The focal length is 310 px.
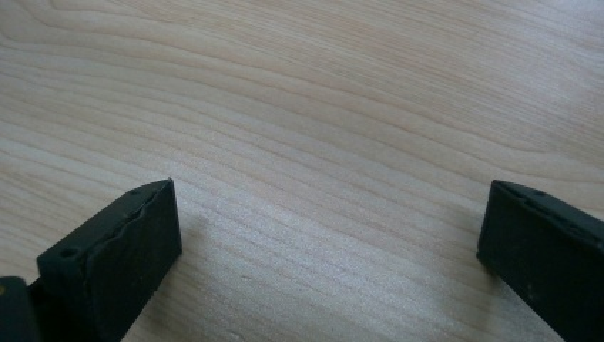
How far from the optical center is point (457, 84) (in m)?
0.125

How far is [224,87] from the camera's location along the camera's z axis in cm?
12.5

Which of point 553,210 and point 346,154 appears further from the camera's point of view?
point 346,154

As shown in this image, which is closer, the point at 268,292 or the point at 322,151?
the point at 268,292

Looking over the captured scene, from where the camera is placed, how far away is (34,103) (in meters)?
0.122

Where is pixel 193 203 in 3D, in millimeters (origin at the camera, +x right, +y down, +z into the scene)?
(-36, 11, 103)

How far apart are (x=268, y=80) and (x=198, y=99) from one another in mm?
29

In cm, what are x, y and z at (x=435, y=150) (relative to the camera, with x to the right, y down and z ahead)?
(4.8, -0.7, 11.1)

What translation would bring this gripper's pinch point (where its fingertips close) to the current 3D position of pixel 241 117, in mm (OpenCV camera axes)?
(-32, -27, 6)

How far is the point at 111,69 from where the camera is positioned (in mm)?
130

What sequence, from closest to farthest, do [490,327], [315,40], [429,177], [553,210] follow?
1. [553,210]
2. [490,327]
3. [429,177]
4. [315,40]

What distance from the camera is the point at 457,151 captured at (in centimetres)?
11.1

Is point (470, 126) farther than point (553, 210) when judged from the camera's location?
Yes

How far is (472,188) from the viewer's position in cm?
10.5

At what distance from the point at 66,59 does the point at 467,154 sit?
0.168m

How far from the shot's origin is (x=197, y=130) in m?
0.116

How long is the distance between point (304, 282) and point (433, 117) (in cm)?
7.8

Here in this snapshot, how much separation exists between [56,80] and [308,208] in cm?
11.8

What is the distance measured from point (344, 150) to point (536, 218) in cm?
6.0

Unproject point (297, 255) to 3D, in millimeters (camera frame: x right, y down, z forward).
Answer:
(-1, 26, 96)

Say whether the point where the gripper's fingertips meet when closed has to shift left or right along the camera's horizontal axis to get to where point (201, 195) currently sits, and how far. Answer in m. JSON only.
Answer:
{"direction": "left", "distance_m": 0.043}

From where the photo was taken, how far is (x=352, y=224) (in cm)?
10.0

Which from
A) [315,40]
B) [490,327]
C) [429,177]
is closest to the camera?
[490,327]

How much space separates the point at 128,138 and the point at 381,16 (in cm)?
12.1

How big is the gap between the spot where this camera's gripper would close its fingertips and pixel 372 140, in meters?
0.025

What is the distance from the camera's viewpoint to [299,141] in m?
0.113

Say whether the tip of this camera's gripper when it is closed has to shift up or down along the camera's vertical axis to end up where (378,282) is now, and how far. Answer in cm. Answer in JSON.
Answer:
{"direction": "down", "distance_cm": 2.7}
